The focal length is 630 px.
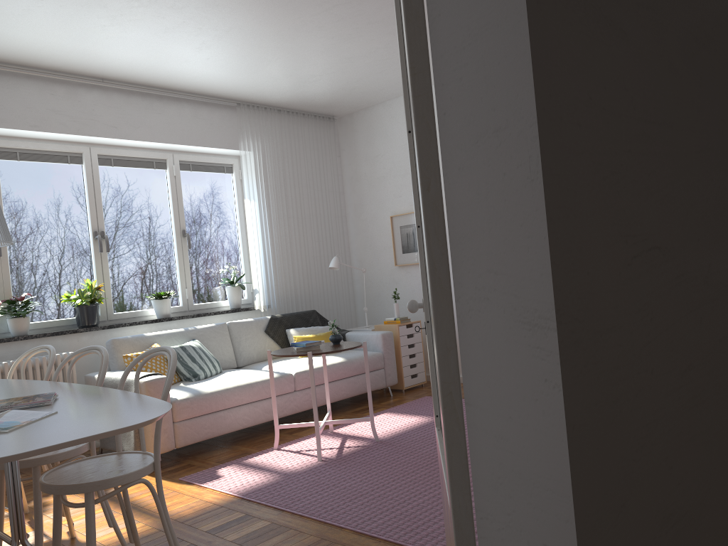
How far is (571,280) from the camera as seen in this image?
1.80 feet

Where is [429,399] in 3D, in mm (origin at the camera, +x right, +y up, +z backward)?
(559, -996, -5416)

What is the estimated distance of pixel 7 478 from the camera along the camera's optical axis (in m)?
2.03

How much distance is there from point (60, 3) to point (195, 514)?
3034 millimetres

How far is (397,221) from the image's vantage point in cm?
649

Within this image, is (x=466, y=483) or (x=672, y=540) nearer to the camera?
(x=466, y=483)

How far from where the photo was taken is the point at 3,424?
1.90 metres

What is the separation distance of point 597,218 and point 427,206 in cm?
16

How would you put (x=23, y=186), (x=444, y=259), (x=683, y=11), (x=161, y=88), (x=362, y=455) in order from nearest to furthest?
(x=444, y=259), (x=683, y=11), (x=362, y=455), (x=23, y=186), (x=161, y=88)

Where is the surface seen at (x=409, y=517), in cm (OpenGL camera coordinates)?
(21, -106, -286)

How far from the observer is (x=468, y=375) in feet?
1.93

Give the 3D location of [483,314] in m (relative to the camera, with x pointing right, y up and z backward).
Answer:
(0.11, -0.03, -0.57)

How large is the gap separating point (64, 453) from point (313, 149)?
4.59 metres

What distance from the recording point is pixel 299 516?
3.04m

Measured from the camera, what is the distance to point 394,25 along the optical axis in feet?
15.0

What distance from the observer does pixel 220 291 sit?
6104mm

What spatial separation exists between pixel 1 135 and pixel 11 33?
0.96 m

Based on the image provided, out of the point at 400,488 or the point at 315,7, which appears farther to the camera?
the point at 315,7

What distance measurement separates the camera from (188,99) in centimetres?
569

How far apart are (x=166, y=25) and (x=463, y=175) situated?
420cm

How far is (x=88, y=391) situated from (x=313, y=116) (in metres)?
4.73

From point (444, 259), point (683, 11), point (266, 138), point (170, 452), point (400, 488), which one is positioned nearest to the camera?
point (444, 259)

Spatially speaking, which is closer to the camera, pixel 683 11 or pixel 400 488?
pixel 683 11
